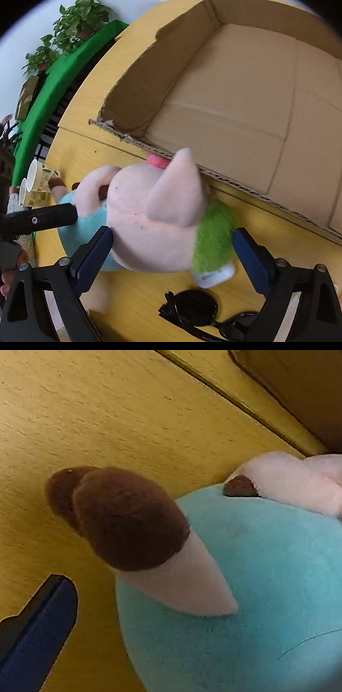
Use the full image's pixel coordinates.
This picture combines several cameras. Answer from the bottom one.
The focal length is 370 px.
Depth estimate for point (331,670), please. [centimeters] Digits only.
9.7
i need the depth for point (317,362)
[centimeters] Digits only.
12.7
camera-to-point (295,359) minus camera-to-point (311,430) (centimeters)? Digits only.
-5.3
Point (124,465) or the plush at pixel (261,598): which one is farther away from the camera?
point (124,465)
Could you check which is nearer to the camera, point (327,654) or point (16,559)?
point (327,654)
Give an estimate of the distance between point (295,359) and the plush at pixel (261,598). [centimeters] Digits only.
9.7
